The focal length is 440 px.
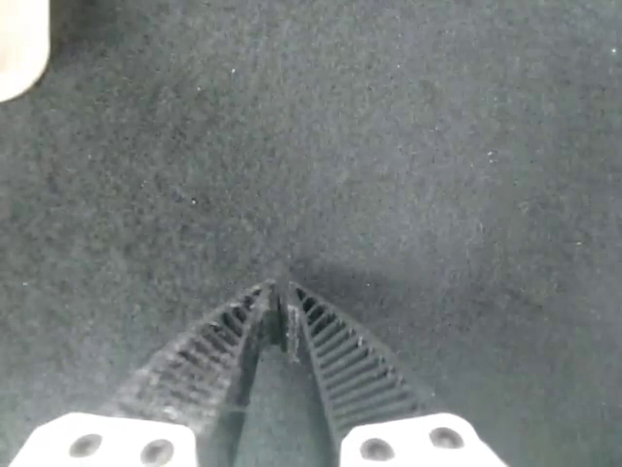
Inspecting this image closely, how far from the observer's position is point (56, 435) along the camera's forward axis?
2.95 inches

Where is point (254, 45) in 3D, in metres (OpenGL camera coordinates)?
(-0.018, 0.065, -0.159)

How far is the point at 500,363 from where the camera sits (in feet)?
0.47

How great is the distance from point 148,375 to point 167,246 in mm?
57

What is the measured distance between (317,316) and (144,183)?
0.07 m

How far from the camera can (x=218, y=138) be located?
0.14m

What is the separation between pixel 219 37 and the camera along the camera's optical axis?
6.24 inches

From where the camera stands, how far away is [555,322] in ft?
0.51

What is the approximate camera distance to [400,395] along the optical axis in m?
0.09

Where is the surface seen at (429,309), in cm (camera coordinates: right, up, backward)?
(4.0, -2.7, -14.4)

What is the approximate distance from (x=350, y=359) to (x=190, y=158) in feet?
0.27

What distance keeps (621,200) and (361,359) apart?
0.12 meters

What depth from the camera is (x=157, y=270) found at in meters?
0.14

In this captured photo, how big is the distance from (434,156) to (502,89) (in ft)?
0.12

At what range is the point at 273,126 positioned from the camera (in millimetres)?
146

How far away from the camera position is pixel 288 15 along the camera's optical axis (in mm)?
160

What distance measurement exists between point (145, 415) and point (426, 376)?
9.3 cm

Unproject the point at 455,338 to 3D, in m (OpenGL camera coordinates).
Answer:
(0.049, -0.036, -0.143)
